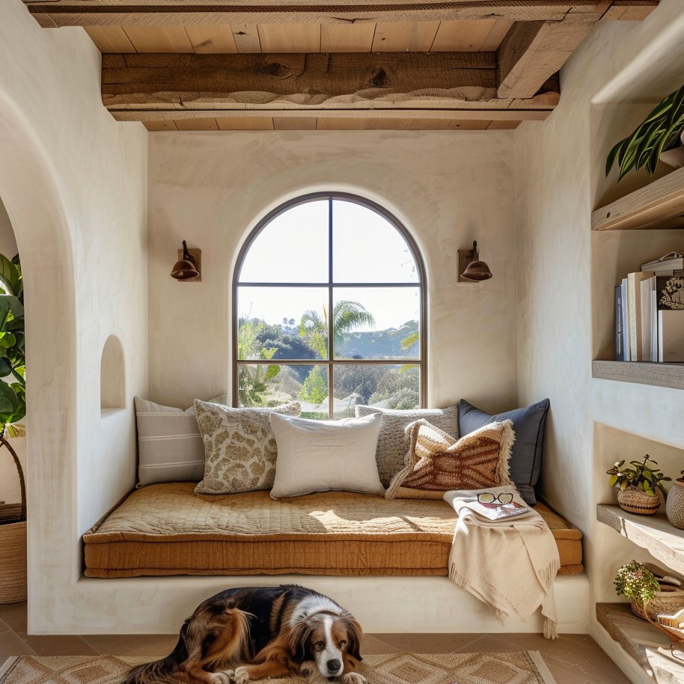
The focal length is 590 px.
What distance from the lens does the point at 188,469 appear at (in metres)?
3.34

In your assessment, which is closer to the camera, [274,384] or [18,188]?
[18,188]

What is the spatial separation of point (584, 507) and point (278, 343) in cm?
203

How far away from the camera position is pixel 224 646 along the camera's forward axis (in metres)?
2.24

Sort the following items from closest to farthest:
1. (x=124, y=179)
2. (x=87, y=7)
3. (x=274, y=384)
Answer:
(x=87, y=7) → (x=124, y=179) → (x=274, y=384)

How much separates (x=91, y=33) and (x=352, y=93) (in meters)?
1.21

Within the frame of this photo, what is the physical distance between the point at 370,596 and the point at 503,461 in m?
0.94

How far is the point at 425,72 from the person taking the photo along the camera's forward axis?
9.32 feet

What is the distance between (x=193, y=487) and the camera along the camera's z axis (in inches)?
129

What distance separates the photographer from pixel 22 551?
284 centimetres

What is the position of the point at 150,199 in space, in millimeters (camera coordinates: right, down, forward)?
(-1181, -879, 3661)

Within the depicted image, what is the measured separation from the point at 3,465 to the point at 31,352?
177 centimetres

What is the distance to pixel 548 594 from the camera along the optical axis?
8.25 feet

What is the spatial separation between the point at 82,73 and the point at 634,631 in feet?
10.6

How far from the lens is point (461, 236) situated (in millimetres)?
3685

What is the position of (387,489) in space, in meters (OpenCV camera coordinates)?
(0.25, 0.80, 3.22)

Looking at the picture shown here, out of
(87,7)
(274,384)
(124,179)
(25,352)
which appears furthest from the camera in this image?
(274,384)

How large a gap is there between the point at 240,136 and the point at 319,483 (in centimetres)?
215

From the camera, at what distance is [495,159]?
12.1 ft

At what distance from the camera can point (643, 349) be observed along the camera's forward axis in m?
2.25

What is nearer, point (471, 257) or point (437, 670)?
point (437, 670)

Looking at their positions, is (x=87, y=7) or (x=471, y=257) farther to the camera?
(x=471, y=257)

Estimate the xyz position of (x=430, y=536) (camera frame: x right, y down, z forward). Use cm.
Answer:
(39, 86, 259)
